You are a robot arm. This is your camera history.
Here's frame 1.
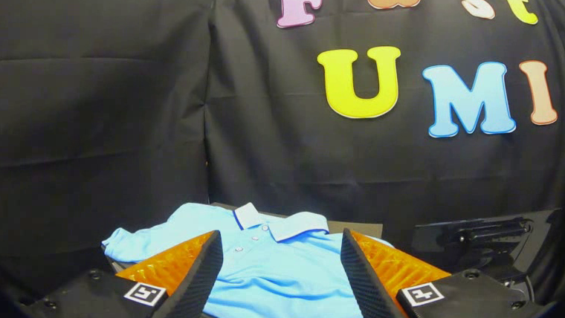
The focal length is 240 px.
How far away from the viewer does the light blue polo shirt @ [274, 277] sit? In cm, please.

24 cm

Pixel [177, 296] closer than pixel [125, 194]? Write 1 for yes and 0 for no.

1

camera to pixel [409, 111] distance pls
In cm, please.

80 cm

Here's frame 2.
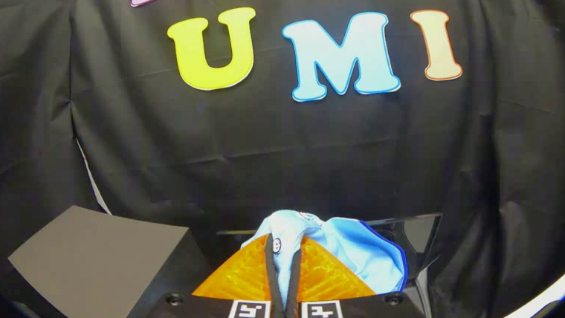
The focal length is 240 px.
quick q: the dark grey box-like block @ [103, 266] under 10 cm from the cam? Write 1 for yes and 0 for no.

0

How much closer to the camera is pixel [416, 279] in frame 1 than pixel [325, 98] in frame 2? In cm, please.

69 cm

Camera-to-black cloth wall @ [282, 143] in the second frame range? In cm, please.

85 cm

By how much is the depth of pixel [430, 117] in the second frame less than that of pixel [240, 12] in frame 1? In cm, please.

14 cm

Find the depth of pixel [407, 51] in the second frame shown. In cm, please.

66 cm

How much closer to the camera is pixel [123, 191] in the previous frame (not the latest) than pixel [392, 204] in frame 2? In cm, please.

21 cm

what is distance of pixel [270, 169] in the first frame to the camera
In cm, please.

96 cm

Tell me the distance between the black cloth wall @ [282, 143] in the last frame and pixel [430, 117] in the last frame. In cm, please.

55 cm

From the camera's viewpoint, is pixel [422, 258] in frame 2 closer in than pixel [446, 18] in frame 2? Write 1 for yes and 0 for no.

1

